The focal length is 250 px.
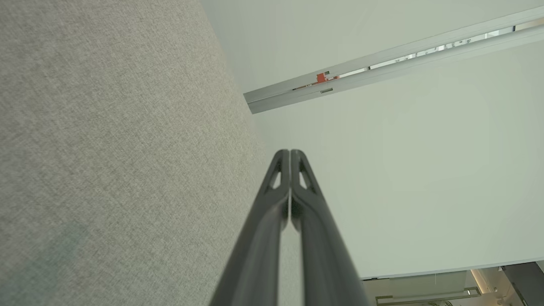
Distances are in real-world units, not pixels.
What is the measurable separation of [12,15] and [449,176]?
997mm

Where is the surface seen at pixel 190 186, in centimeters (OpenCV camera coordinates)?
(-7.5, 3.1, 22.9)

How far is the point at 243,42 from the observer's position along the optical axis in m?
0.651

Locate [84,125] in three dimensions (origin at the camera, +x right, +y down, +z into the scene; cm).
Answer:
(-11.7, -1.7, 15.4)

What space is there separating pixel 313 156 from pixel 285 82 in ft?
0.866

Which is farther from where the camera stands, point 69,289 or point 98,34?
point 98,34

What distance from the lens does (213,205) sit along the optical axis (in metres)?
0.256

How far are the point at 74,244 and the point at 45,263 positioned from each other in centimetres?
1.5

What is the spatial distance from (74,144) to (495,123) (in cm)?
92.7

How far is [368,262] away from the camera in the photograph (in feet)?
3.547

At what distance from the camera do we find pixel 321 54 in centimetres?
64.0

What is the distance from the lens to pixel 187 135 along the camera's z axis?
9.48 inches

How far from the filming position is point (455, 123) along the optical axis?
2.245 feet

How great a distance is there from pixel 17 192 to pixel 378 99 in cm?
72.9

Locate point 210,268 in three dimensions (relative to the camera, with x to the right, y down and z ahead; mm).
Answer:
(-57, 108, 233)

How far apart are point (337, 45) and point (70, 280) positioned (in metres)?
0.663

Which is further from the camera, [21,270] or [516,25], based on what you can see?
[516,25]

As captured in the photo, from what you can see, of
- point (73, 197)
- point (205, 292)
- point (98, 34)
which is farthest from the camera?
point (205, 292)

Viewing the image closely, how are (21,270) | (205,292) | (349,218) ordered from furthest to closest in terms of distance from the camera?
(349,218), (205,292), (21,270)

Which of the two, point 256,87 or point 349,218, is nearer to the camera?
point 256,87

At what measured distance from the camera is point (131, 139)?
0.182 metres

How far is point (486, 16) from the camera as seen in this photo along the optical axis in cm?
52.6

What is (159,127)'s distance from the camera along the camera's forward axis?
20.9 cm
